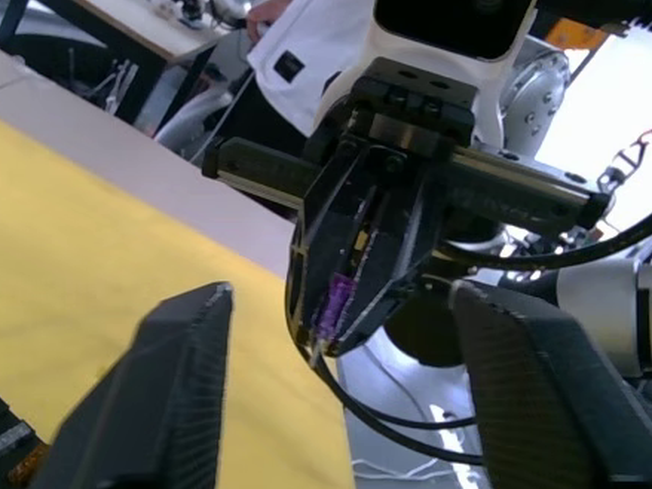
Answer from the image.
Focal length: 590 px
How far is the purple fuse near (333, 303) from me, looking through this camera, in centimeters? 12.1cm.
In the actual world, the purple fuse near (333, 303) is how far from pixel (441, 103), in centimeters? 7.5cm.
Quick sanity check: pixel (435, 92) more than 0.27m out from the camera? No.
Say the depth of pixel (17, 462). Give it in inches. 7.9in.
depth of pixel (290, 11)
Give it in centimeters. 109.3cm.
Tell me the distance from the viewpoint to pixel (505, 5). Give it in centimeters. 15.2cm.
